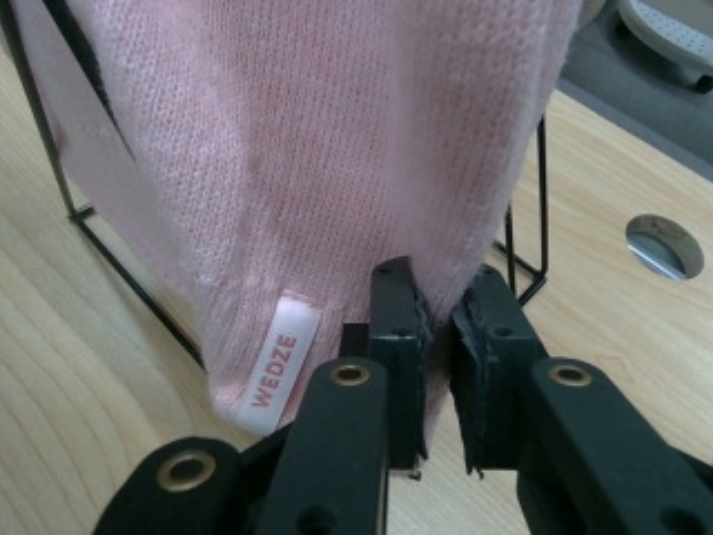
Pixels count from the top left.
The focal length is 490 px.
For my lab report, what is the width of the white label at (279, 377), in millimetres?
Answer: 13 mm.
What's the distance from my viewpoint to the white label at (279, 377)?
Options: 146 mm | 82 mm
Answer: 146 mm
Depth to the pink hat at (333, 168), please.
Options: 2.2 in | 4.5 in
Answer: 4.5 in
